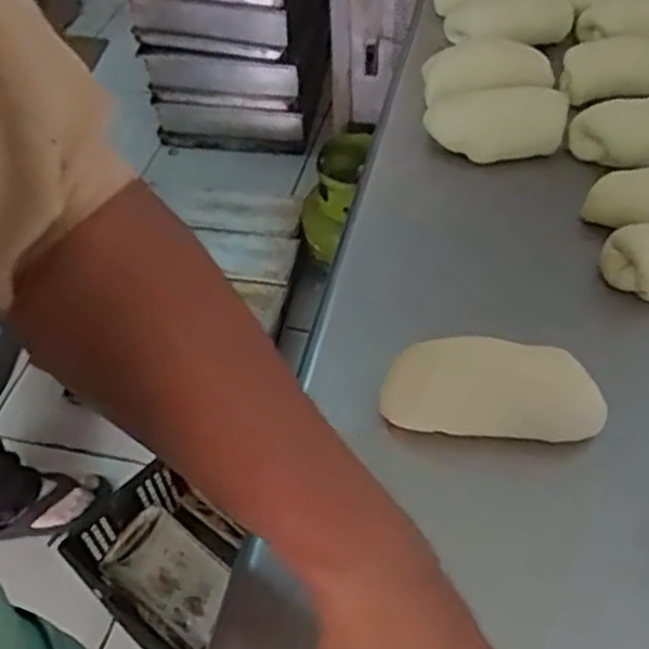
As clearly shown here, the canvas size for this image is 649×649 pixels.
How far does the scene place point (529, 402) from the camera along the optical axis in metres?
0.431

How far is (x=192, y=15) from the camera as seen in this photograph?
2182 millimetres

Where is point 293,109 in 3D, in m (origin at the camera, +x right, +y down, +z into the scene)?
(-0.079, -0.573, 2.195)

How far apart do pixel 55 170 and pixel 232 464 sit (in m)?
0.121

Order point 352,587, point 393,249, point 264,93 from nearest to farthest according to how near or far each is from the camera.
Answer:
point 352,587 → point 393,249 → point 264,93

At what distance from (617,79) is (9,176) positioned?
57.8 cm

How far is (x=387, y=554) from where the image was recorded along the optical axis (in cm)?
26.5

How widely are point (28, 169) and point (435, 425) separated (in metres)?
0.259

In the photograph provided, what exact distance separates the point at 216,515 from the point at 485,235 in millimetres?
833

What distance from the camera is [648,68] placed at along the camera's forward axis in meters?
0.694

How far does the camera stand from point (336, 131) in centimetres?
178.3

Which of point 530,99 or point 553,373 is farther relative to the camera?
point 530,99

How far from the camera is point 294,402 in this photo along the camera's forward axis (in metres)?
0.299

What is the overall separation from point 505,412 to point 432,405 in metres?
0.042

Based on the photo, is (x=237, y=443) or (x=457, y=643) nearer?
(x=457, y=643)

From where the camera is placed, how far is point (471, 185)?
65.0 centimetres

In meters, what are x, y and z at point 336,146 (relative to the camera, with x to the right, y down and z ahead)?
(0.030, -0.387, 1.777)

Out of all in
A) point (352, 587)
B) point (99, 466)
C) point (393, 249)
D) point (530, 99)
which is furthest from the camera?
point (99, 466)

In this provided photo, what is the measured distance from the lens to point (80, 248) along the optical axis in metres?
0.307

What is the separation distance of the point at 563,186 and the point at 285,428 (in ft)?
1.320

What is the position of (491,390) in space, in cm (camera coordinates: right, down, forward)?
(9.4, 3.7, 43.1)

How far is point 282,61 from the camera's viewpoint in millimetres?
2123

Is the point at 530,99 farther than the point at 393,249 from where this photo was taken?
No
